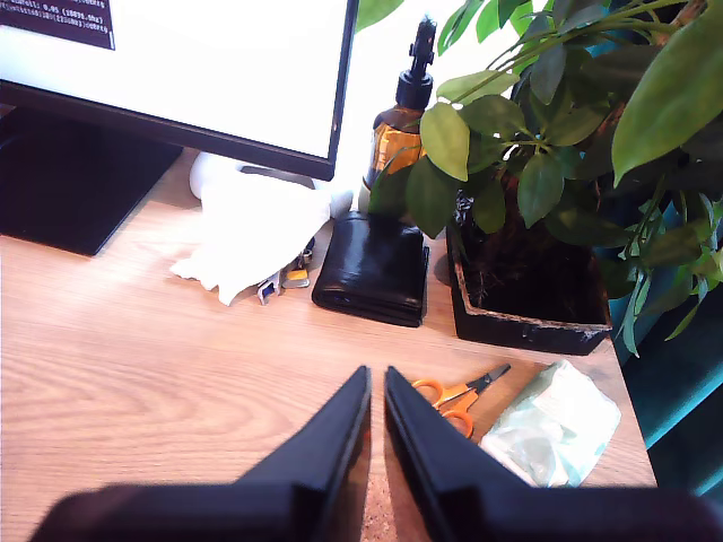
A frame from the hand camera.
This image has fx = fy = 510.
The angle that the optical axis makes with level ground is 44°.
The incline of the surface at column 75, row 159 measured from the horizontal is 1°.
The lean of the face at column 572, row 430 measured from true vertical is 79°.
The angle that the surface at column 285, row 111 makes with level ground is 86°.
